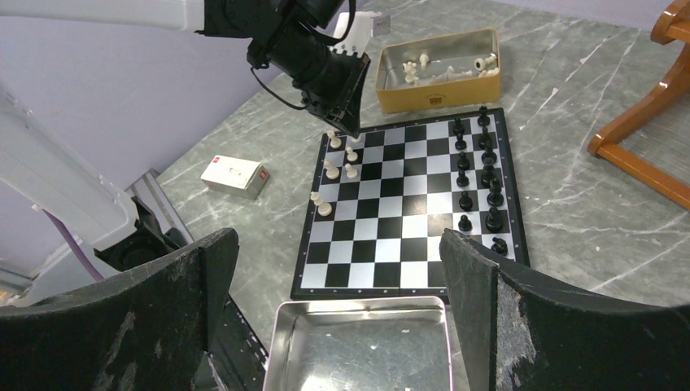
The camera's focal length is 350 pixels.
What's the horizontal offset of the shiny rectangular metal tray seen at x=366, y=350 from the tool tip in this view? No need to be exact. Answer in a sentence.
The left/right gap between the gripper fingers and the shiny rectangular metal tray seen at x=366, y=350 measures 2 cm to the right.
Quick sanity check: is the black-and-white checkered board seen at x=407, y=204 closer than 10 cm to the end effector tips? Reply YES or NO.
NO.
Along the direction of approach, how far does the shiny rectangular metal tray seen at x=366, y=350 lie ahead of the tips? No need to be exact. Answer in a sentence.
Depth-wise, along the approach, the shiny rectangular metal tray seen at x=366, y=350 lies in front of the fingers by 4 cm.
